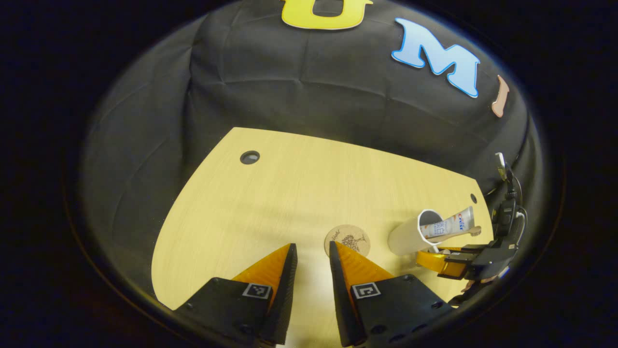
Estimate the real-world distance between the point at (235, 218) and the point at (261, 237).
Answer:
roughly 6.3 cm
Say the depth of the point at (261, 237).
Answer:
roughly 23.7 cm
Does the camera see the point at (257, 180) from a shorter distance than the point at (235, 218)? Answer yes or no.
Answer:
no
Can you see whether the point at (347, 101) or the point at (322, 152) is farther from the camera?
Answer:
the point at (347, 101)
Estimate depth: the point at (237, 67).
Answer:
roughly 39.9 cm
i need the depth for the point at (324, 200)
Answer:
roughly 30.8 cm
